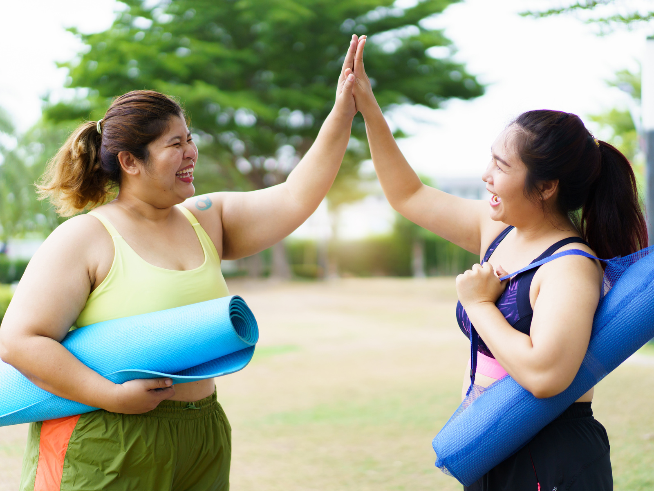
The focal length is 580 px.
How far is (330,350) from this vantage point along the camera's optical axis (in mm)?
9017

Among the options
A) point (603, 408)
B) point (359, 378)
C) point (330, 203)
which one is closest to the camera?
point (603, 408)

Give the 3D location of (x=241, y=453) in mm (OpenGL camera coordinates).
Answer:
(-670, -1633, -4547)

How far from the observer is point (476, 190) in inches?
1510

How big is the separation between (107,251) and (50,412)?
450 mm

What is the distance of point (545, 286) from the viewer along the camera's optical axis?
1.42 metres

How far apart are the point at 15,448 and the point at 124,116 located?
13.0 ft

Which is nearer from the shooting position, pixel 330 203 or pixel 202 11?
pixel 202 11

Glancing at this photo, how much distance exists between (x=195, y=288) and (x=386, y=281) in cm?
2228

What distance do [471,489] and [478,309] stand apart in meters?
0.58

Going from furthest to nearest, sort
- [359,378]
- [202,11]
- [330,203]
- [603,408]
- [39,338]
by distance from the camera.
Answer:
[330,203] > [202,11] > [359,378] > [603,408] > [39,338]

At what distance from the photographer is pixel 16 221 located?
66.2 ft

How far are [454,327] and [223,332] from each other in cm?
1021

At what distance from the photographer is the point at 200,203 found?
195 centimetres

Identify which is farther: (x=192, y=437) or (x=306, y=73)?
(x=306, y=73)

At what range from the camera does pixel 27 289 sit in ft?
4.87

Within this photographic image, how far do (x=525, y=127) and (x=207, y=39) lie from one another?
16753 mm

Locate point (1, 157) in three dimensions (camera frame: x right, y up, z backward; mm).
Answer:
(-8100, 2183, -14546)

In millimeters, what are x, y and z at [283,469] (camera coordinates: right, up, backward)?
(-312, -1622, -4178)

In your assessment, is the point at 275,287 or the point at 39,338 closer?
the point at 39,338

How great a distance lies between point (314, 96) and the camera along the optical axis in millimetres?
16312

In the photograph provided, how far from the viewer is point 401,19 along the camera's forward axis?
52.3 feet

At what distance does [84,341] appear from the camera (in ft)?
5.01
